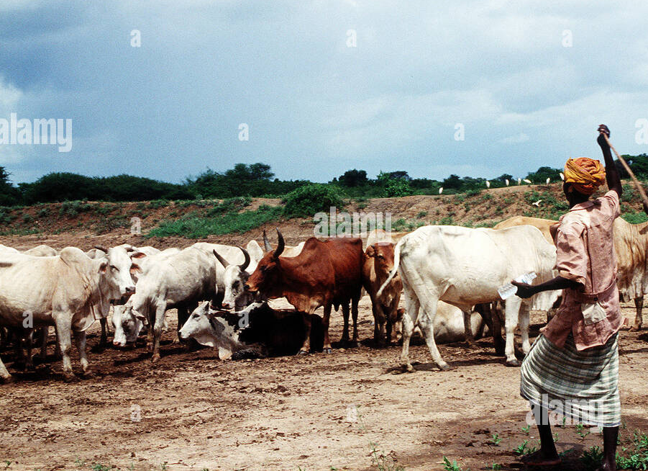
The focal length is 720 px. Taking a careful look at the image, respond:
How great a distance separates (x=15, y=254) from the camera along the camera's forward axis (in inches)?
436

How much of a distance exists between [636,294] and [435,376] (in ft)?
13.9

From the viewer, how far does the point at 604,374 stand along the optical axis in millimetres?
4932

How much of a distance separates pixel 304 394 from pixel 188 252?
213 inches

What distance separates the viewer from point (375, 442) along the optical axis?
6438 mm

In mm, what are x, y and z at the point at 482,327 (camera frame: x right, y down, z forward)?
(2781, 1604, 12501)

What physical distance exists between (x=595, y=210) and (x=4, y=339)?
11.9 metres

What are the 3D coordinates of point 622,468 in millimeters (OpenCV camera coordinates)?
(2216, 1727, 5231)

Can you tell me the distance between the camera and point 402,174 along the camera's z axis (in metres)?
56.3

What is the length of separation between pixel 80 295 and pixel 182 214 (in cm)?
3347

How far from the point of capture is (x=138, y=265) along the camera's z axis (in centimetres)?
1297

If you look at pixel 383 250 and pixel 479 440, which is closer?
pixel 479 440

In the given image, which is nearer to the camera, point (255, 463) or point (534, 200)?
point (255, 463)

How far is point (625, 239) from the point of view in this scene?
11.4 meters

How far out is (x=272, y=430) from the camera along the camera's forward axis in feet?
23.4

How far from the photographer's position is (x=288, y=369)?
10.6 metres

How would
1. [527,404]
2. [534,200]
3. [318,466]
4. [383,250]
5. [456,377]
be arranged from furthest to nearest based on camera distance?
[534,200] → [383,250] → [456,377] → [527,404] → [318,466]

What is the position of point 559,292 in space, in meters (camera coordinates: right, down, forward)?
(3.37, 0.81, 10.23)

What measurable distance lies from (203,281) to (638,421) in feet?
28.5

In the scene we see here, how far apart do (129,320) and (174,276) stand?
1079 millimetres

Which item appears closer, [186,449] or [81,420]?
[186,449]

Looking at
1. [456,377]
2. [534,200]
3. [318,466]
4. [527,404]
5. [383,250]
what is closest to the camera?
[318,466]

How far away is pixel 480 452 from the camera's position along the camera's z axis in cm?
587
